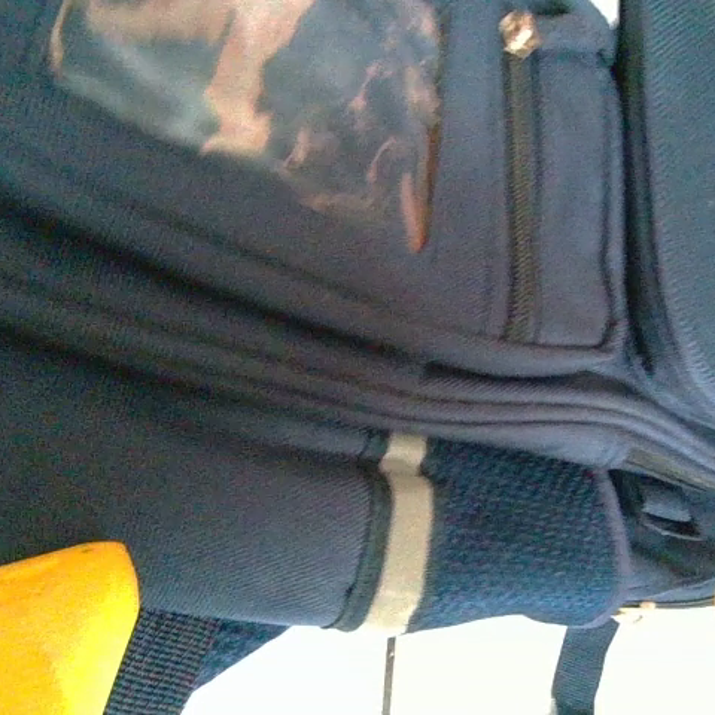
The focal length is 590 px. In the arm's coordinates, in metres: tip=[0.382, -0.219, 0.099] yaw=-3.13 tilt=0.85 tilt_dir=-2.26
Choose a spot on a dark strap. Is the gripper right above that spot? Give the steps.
Dark strap: at (580, 666)
Spot straight below the gripper: (331, 548)
Offset right in the image ≈ 0.139 m
Offset up in the image ≈ -0.066 m
Image right, in the arm's axes = (cos(yaw), sin(yaw)) = (cos(-3.13), sin(-3.13)) = (-1.000, -0.012)
Image up, in the arm's axes = (-sin(yaw), cos(yaw)) = (0.012, -1.000)
Move = offset right × image right + offset up × image up = 0.139 × (-1.000, -0.012) + (-0.066) × (0.012, -1.000) = (-0.140, 0.064) m
New position = tip + move = (0.382, -0.219) + (-0.140, 0.064) = (0.242, -0.155) m
Length of the move = √((-0.140)² + 0.064²) = 0.154 m
Lined up (within 0.02 m)? 0.154 ≥ 0.02, so no
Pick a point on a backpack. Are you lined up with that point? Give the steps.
Backpack: at (401, 316)
Spot straight below the gripper: (331, 548)
Offset right in the image ≈ 0.015 m
Offset up in the image ≈ 0.049 m
Image right, in the arm's axes = (cos(yaw), sin(yaw)) = (cos(-3.13), sin(-3.13)) = (-1.000, -0.012)
Image up, in the arm's axes = (-sin(yaw), cos(yaw)) = (0.012, -1.000)
Move = offset right × image right + offset up × image up = 0.015 × (-1.000, -0.012) + 0.049 × (0.012, -1.000) = (-0.014, -0.049) m
New position = tip + move = (0.382, -0.219) + (-0.014, -0.049) = (0.368, -0.268) m
Length of the move = √((-0.014)² + (-0.049)²) = 0.051 m
Lined up (within 0.02 m)? 0.051 ≥ 0.02, so no
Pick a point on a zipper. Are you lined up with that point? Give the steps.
Zipper: at (517, 29)
Spot straight below the gripper: (331, 548)
Offset right in the image ≈ 0.053 m
Offset up in the image ≈ 0.137 m
Image right, in the arm's axes = (cos(yaw), sin(yaw)) = (cos(-3.13), sin(-3.13)) = (-1.000, -0.012)
Image up, in the arm's axes = (-sin(yaw), cos(yaw)) = (0.012, -1.000)
Move = offset right × image right + offset up × image up = 0.053 × (-1.000, -0.012) + 0.137 × (0.012, -1.000) = (-0.051, -0.138) m
New position = tip + move = (0.382, -0.219) + (-0.051, -0.138) = (0.331, -0.357) m
Length of the move = √((-0.051)² + (-0.138)²) = 0.147 m
Lined up (within 0.02 m)? 0.147 ≥ 0.02, so no
